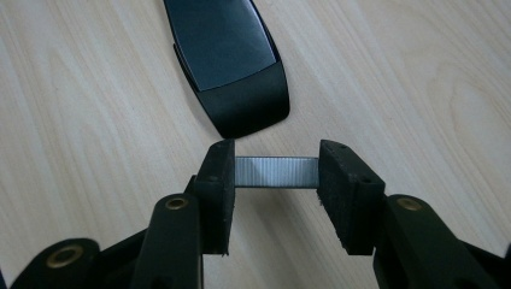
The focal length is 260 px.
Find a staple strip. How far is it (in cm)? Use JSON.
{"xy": [276, 172], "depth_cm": 9.9}
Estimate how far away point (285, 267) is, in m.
0.130
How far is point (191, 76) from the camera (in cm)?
13.2
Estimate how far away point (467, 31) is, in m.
0.153
